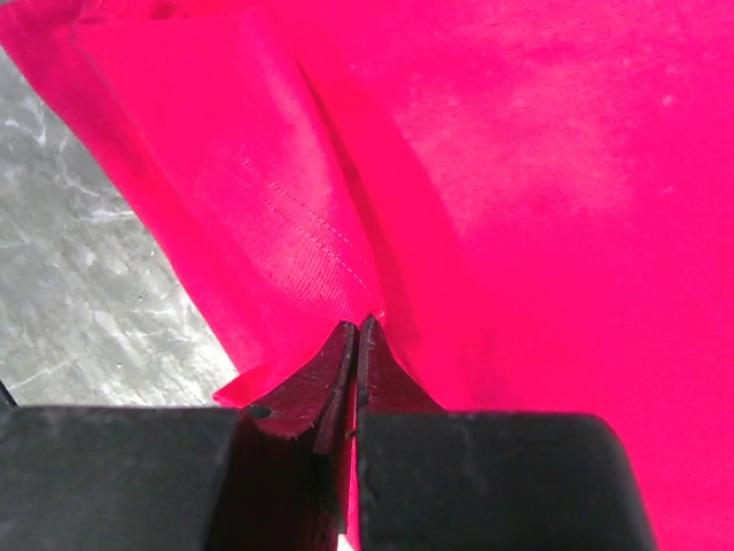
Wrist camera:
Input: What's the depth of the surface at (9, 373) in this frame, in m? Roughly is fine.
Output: The distance between the lens and the surface at (9, 373) is 0.27 m.
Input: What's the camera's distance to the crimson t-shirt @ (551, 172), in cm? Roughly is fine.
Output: The z-distance from the camera to the crimson t-shirt @ (551, 172) is 19 cm.
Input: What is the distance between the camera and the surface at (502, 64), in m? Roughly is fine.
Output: Relative to the camera, the surface at (502, 64) sits at a depth of 0.18 m.
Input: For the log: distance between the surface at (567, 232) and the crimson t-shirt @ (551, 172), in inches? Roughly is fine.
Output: The crimson t-shirt @ (551, 172) lies at a distance from the surface at (567, 232) of about 1 in.
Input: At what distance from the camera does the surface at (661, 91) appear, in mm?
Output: Seen from the camera, the surface at (661, 91) lies at a depth of 171 mm.
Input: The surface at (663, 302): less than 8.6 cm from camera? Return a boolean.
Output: false
